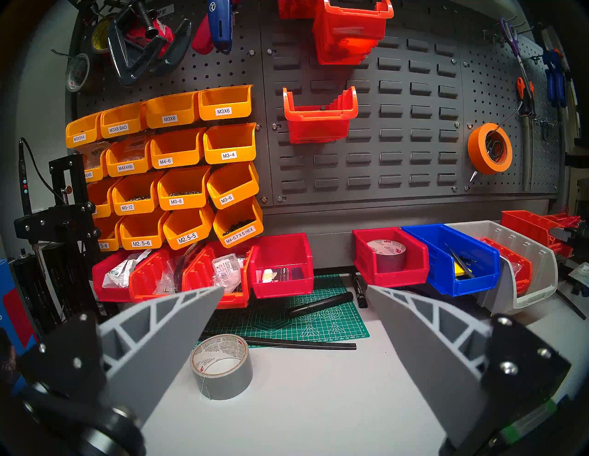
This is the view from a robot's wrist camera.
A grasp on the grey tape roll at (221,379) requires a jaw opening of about 7.8 centimetres.
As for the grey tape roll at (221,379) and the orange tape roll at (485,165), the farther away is the orange tape roll.
